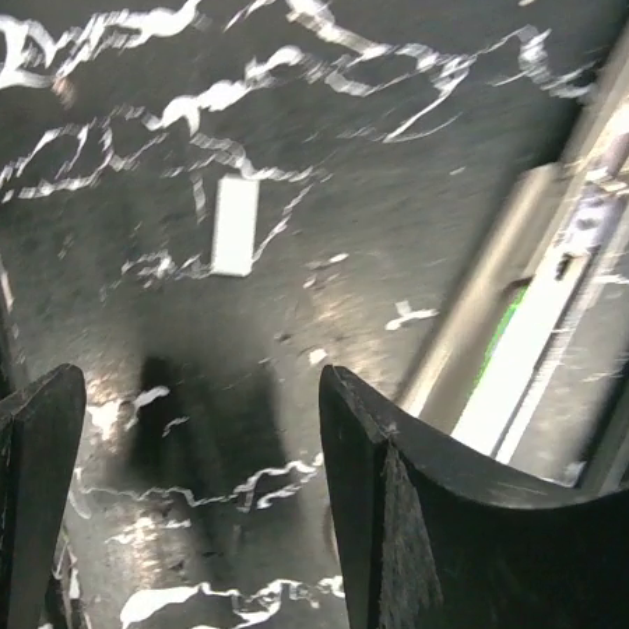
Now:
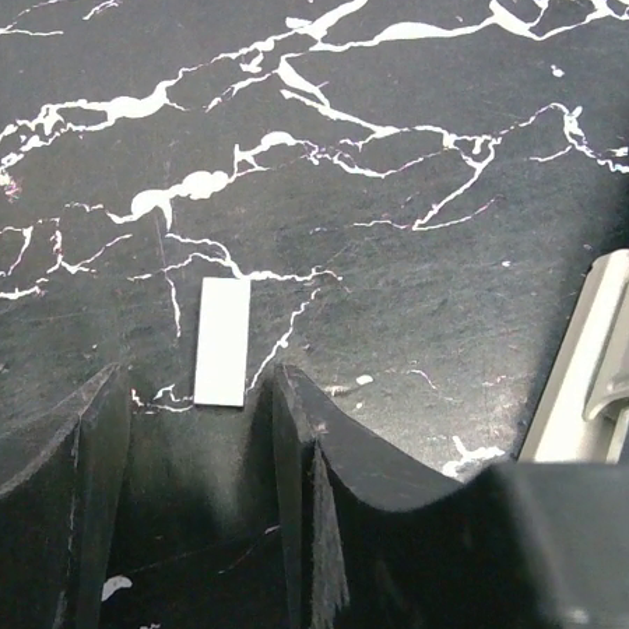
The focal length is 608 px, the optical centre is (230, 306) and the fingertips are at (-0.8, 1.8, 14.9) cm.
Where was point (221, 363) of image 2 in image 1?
[232, 243]
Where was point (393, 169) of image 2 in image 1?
[374, 89]
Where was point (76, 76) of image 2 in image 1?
out of view
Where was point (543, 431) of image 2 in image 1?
[463, 299]
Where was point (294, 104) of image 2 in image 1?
[296, 27]
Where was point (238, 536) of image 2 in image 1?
[241, 365]
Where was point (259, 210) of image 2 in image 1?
[265, 121]
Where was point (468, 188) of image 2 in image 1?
[436, 106]
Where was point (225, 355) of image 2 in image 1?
[236, 237]
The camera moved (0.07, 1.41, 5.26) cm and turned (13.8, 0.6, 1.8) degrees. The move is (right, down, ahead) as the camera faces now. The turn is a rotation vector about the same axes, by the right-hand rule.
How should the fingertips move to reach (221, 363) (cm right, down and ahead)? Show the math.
Match in image 1: (232, 243)
Lens distortion: small
Corrected for the turn = (232, 243) rotated by (-13.8, -0.6, -1.8) degrees = (226, 390)
Disparity in y = 390 - 363 = 27 px
Pixels from centre = 390 - 306 = 84 px
Depth = (focal length * move down - pixels from centre * move ahead) / disparity = (608 * 1.41 - 84 * 5.26) / 27 = (857.28 - 441.84) / 27 = 415.44 / 27 = 15.4 cm
Right of the camera = (x - centre x) * depth / focal length = (221 - 230) * 15.4 / 608 = -0.2 cm
Down from the camera = (y - centre y) * depth / focal length = (363 - 306) * 15.4 / 608 = 1.4 cm
From the fingertips = (right, down, depth) - fingertips = (-0.2, 1.4, 15.4) - (-0.8, 1.8, 14.9) = (0.6, -0.4, 0.5) cm
Would the fingertips close on that exact spot? maybe
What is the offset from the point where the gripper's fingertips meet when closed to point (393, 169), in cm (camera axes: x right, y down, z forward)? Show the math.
Match in image 1: (374, 89)
Lens distortion: small
Corrected for the turn = (374, 89) rotated by (-13.8, -0.6, -1.8) degrees = (355, 240)
Disparity in y = 240 - 169 = 71 px
Pixels from centre = 240 - 306 = -66 px
Depth = (focal length * move down - pixels from centre * move ahead) / disparity = (608 * 1.41 - (-66) * 5.26) / 71 = (857.28 - (-347.16)) / 71 = 1204.44 / 71 = 17.0 cm
Right of the camera = (x - centre x) * depth / focal length = (393 - 230) * 17.0 / 608 = 4.6 cm
Down from the camera = (y - centre y) * depth / focal length = (169 - 306) * 17.0 / 608 = -3.8 cm
From the fingertips = (right, down, depth) - fingertips = (4.6, -3.8, 17.0) - (-0.8, 1.8, 14.9) = (5.4, -5.6, 2.1) cm
Would the fingertips close on that exact spot? no
